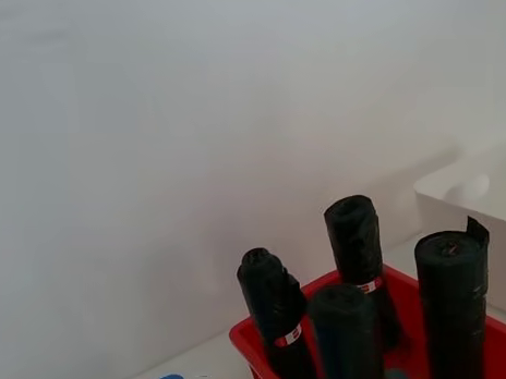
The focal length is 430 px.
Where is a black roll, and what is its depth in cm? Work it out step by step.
Location: (449, 257)
Opposite edges: (424, 322), (484, 324)
Size in the image = √((484 − 424)² + (324 − 322)²) = 60 px
Real size ≈ 3.9 cm
Depth = focal length × real size / size in the image = 430 × 3.9 / 60 = 27.9 cm
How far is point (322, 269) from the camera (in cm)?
58.0
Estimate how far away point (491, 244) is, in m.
0.413
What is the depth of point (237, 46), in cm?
43.1
